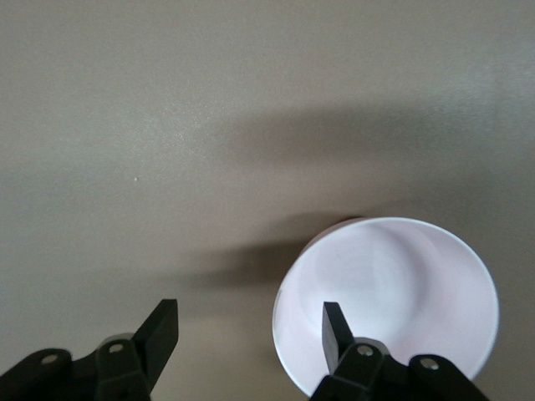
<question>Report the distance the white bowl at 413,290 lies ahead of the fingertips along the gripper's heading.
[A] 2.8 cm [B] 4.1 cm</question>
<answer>B</answer>
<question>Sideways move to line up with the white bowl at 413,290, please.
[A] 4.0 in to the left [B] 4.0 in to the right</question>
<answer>B</answer>
